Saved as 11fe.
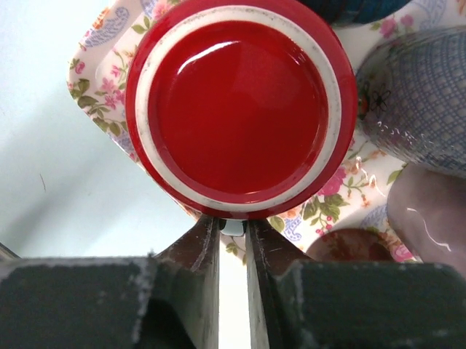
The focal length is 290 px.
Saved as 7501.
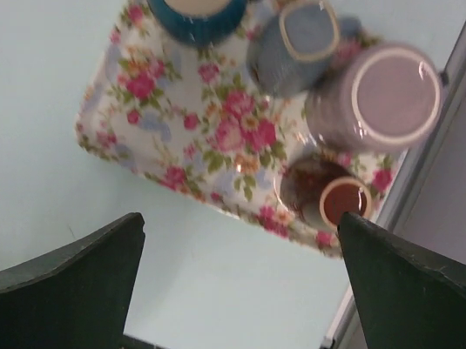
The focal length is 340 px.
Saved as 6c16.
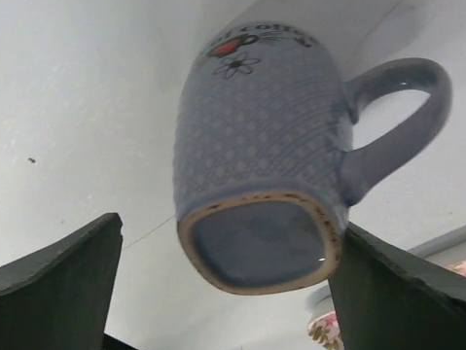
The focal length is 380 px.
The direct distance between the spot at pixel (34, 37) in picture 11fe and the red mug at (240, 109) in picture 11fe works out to 16.3 centimetres.
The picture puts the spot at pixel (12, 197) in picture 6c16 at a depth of 22.7 centimetres.
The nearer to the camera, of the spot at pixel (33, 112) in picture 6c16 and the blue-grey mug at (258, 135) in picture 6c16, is the blue-grey mug at (258, 135) in picture 6c16.
